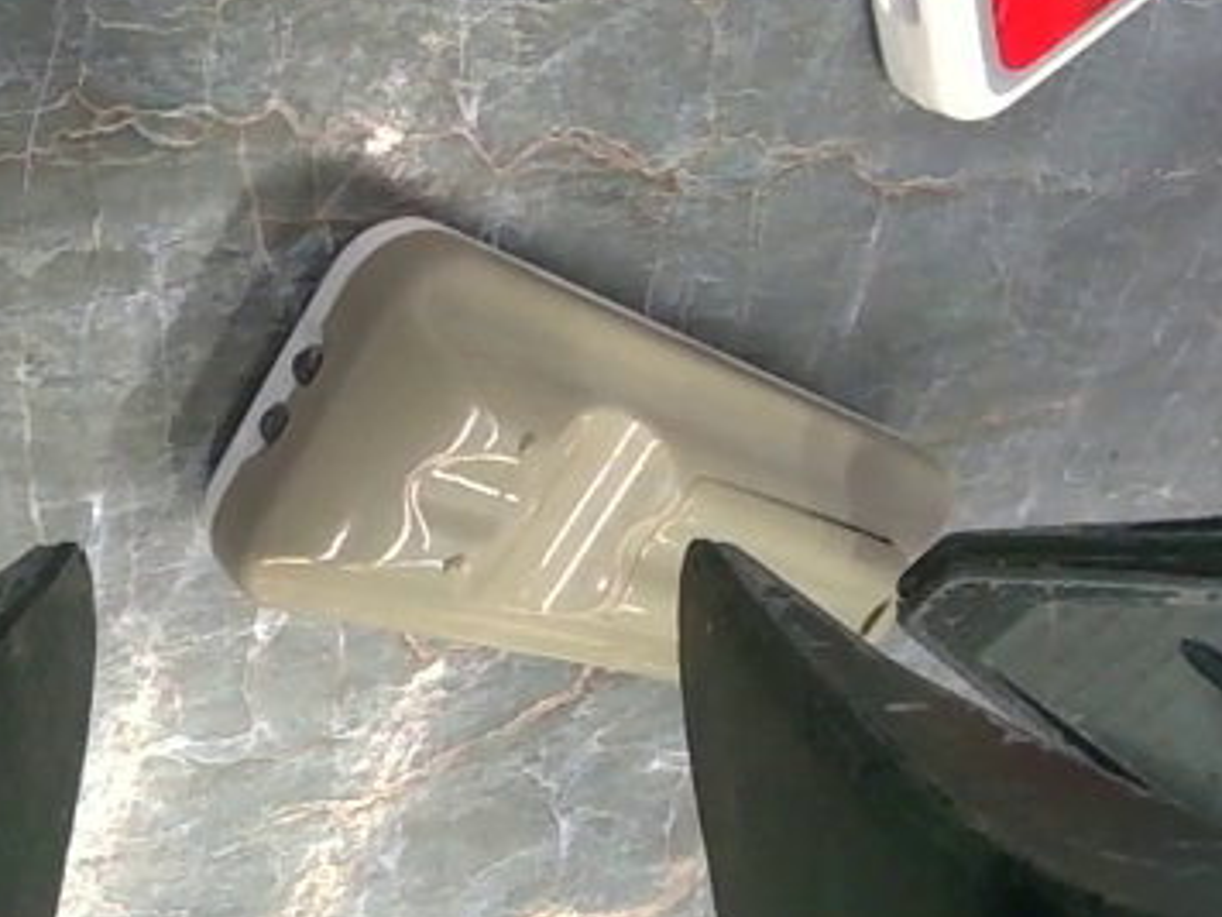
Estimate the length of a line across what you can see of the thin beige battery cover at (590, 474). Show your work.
Actual size ≈ 4.5 cm
Endpoints: (512, 646), (657, 327)
Size in pixels = sqrt((657 - 512)^2 + (646 - 327)^2) = 350 px
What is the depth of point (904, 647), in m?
0.248
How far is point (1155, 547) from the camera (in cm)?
20.1
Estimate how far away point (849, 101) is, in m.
0.208
